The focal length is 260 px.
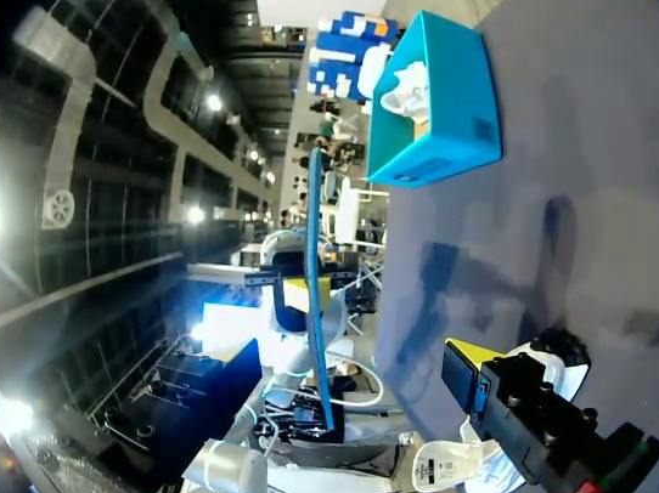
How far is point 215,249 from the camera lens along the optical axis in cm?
680.4

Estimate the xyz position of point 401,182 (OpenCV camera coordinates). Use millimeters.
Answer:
(184, -165, 626)

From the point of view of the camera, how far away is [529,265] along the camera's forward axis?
0.273 meters

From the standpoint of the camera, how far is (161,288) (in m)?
5.091

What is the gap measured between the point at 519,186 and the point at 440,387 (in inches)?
17.04

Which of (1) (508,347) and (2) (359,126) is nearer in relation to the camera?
(1) (508,347)

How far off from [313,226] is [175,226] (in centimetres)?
653.0

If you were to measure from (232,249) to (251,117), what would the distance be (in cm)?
409.1

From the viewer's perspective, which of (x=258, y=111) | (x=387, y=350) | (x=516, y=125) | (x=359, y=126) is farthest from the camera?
(x=258, y=111)

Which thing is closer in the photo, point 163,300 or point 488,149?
point 488,149

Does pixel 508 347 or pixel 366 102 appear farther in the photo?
pixel 366 102

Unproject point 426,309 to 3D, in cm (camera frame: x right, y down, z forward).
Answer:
(23.3, 15.3, 57.8)

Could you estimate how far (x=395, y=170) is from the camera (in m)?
0.521

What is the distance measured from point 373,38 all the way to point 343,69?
3.525ft

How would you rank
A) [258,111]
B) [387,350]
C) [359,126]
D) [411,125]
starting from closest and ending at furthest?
[411,125] < [387,350] < [359,126] < [258,111]

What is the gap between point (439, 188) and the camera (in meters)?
0.545

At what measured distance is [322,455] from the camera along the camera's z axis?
82.55 inches

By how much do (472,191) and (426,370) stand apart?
1.388 feet

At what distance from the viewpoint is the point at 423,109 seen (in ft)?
1.707

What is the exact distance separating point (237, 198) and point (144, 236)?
3200 millimetres

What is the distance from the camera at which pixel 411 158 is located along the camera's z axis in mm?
427

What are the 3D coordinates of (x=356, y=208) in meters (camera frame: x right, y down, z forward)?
(0.226, -0.319, 2.109)

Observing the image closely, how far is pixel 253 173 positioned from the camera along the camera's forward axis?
23.860ft
